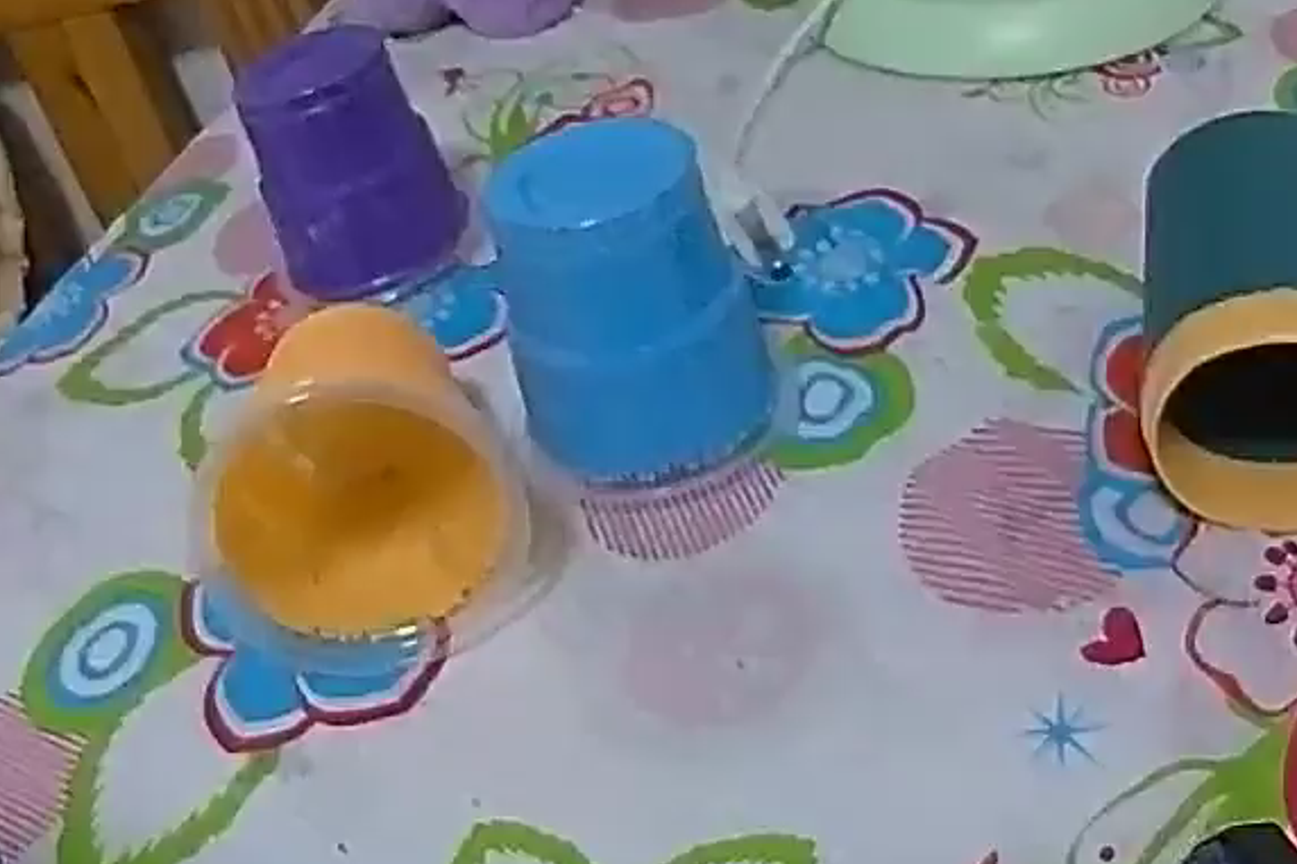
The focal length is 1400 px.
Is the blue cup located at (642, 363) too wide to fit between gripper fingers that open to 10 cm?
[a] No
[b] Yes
a
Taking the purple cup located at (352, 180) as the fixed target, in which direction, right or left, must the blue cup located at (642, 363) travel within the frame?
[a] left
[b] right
a
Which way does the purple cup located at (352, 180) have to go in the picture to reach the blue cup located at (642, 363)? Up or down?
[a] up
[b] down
b
